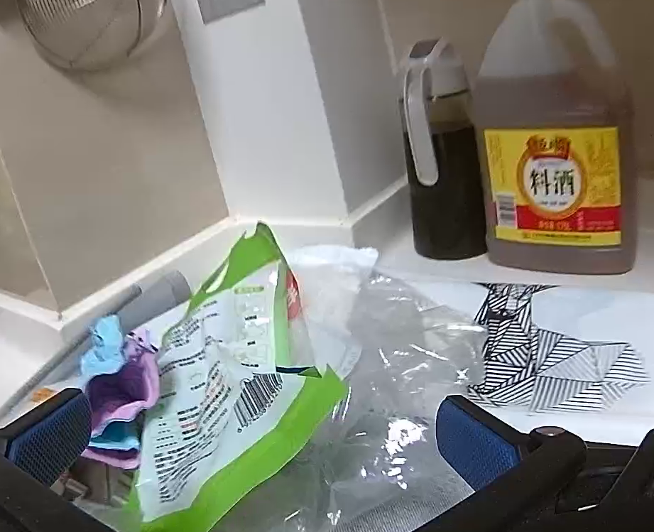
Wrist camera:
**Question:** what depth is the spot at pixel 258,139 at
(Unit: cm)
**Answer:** The camera is 49.5 cm from the spot at pixel 258,139.

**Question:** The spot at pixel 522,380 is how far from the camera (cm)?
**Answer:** Approximately 29.1 cm.

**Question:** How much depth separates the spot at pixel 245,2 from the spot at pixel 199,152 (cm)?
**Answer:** 8.5 cm behind.

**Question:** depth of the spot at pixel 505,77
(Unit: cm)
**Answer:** It's about 38.3 cm away.

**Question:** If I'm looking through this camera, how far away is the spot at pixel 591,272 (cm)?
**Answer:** 40.3 cm or so.

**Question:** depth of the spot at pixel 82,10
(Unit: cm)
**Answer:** The depth is 36.4 cm.

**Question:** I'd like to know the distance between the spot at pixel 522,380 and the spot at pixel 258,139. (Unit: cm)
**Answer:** They're about 32.9 cm apart.

